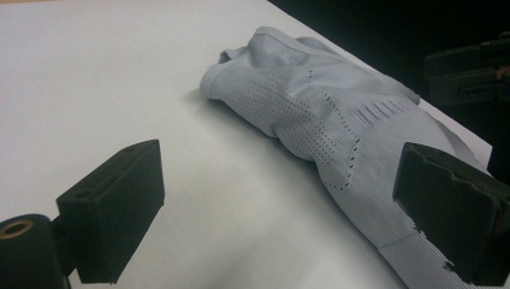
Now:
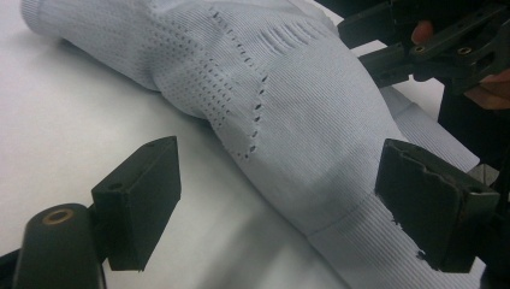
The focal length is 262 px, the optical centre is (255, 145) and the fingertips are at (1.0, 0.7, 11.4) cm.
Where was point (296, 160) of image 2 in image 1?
[374, 193]
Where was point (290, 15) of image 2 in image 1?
[377, 97]
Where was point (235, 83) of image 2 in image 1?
[337, 142]
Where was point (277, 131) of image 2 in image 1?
[364, 175]
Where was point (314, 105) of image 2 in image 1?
[391, 160]
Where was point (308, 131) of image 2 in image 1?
[385, 178]
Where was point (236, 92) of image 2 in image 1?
[338, 147]
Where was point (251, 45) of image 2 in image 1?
[350, 117]
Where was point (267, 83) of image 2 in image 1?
[359, 144]
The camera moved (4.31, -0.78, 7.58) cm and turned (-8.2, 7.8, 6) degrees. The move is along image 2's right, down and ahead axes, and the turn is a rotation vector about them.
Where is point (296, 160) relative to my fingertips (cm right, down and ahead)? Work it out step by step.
In image 1: (374, 193)
Lens distortion: small
Corrected for the turn = (374, 193) rotated by (8.2, -7.8, -6) degrees = (334, 144)
Disparity in x = 334 − 296 = 38 px
Pixels from centre = 334 − 255 = 79 px
Depth = (focal length × move right − pixels from centre × move ahead) / disparity = (262 × 4.31 − 79 × 7.58) / 38 = (1129.22 − 598.82) / 38 = 530.4 / 38 = 14.0 cm
Right of the camera = (x − centre x) × depth / focal length = (296 − 255) × 14.0 / 262 = 2.2 cm
Down from the camera = (y − centre y) × depth / focal length = (160 − 145) × 14.0 / 262 = 0.8 cm
Offset = (right, down, depth) − fingertips = (2.2, 0.8, 14.0) − (1.0, 0.7, 11.4) = (1.2, 0.1, 2.6) cm
Is that point where the fingertips would close? no
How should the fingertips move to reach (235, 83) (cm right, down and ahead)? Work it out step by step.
In image 1: (337, 142)
Lens distortion: small
Corrected for the turn = (337, 142) rotated by (8.2, -7.8, -6) degrees = (297, 98)
Disparity in x = 297 − 235 = 62 px
Pixels from centre = 297 − 255 = 42 px
Depth = (focal length × move right − pixels from centre × move ahead) / disparity = (262 × 4.31 − 42 × 7.58) / 62 = (1129.22 − 318.36) / 62 = 810.86 / 62 = 13.1 cm
Right of the camera = (x − centre x) × depth / focal length = (235 − 255) × 13.1 / 262 = -1.0 cm
Down from the camera = (y − centre y) × depth / focal length = (83 − 145) × 13.1 / 262 = -3.1 cm
Offset = (right, down, depth) − fingertips = (-1.0, -3.1, 13.1) − (1.0, 0.7, 11.4) = (-2.0, -3.8, 1.7) cm
Is that point where the fingertips would close? no
